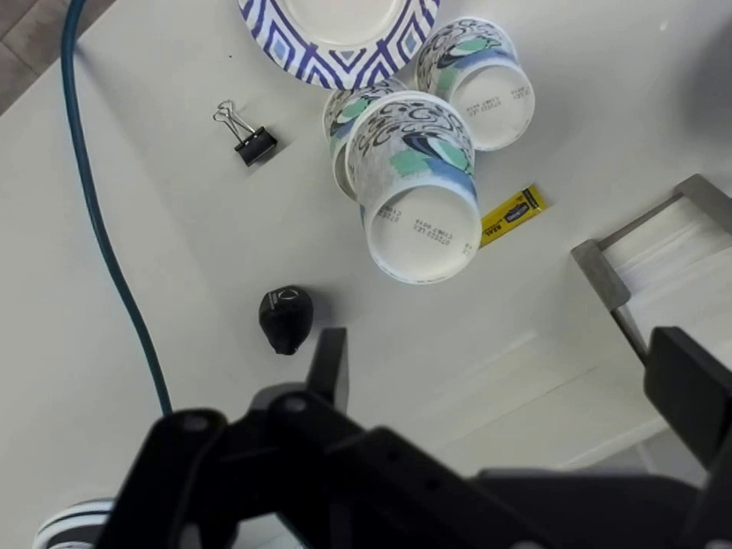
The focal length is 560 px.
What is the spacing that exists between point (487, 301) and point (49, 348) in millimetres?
484

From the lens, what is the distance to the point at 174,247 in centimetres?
56.8

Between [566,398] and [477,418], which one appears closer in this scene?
[566,398]

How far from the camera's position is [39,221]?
0.554m

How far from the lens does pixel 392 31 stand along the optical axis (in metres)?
0.452

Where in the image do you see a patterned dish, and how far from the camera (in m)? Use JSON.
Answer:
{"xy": [338, 69], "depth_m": 0.454}

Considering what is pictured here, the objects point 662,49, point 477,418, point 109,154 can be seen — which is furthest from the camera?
point 477,418

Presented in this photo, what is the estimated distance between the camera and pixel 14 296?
59.9 cm

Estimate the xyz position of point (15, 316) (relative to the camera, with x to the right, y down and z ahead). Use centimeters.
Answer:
(-36.9, 4.5, 61.2)

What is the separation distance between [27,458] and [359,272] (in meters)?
0.502

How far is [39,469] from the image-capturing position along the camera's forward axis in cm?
73.9

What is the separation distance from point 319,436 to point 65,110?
49.6 centimetres

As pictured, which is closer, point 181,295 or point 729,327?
point 729,327

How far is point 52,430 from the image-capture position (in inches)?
27.66

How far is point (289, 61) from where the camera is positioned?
44.4 centimetres

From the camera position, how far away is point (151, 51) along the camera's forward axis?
1.543ft

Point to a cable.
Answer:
(92, 202)

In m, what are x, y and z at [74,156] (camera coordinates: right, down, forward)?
(-0.261, -0.106, 0.519)

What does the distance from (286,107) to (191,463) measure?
17.19 inches
